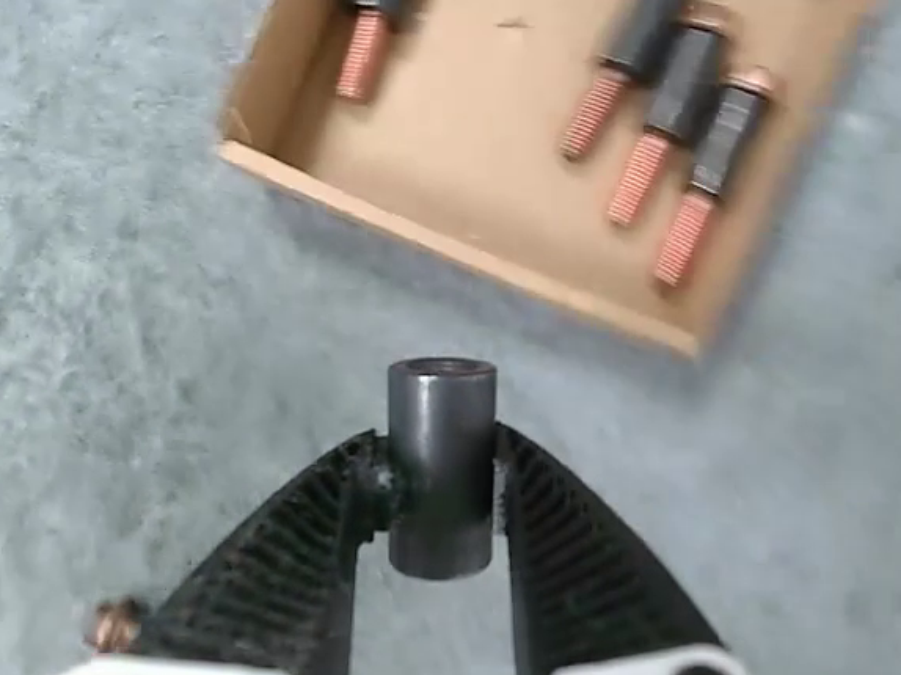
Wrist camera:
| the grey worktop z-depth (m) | 0.245 |
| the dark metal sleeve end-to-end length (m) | 0.039 |
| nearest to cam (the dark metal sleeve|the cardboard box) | dark metal sleeve |
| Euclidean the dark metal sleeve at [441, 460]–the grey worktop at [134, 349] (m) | 0.167 |
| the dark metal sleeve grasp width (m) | 0.018 |
